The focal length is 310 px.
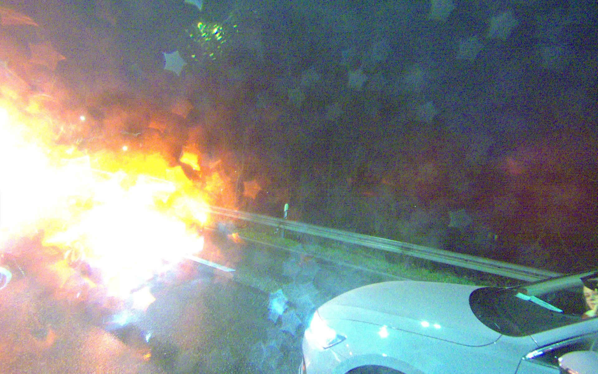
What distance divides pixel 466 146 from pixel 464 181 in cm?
331

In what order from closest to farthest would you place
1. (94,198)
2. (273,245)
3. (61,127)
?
1. (94,198)
2. (273,245)
3. (61,127)

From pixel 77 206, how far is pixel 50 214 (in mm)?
977

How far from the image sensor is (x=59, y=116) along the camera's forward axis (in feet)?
105

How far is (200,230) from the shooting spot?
17.1 ft

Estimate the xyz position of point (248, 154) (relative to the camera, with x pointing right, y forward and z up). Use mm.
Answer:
(-3076, 18164, 2308)

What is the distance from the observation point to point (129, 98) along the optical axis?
3420cm

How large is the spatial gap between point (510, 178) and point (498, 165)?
757mm

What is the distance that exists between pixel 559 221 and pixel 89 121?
42532 millimetres

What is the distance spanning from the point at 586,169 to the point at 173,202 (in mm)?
15059

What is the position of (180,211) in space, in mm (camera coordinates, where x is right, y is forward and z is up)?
(-1902, 4885, -245)

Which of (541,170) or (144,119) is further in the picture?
(144,119)

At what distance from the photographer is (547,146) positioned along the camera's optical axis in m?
12.7

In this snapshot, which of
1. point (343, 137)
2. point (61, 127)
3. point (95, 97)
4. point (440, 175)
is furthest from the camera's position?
point (95, 97)

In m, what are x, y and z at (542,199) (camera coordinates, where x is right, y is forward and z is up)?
(9.40, 11.92, -0.17)

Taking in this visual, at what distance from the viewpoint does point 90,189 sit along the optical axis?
182 inches

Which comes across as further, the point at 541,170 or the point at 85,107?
the point at 85,107

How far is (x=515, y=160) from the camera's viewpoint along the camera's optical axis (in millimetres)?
13283

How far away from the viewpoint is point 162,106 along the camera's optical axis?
3807 cm

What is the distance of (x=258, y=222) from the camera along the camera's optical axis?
10547 millimetres

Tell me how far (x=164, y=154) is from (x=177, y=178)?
4.80 meters

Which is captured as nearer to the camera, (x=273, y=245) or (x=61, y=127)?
(x=273, y=245)

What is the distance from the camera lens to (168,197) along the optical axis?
19.0 ft
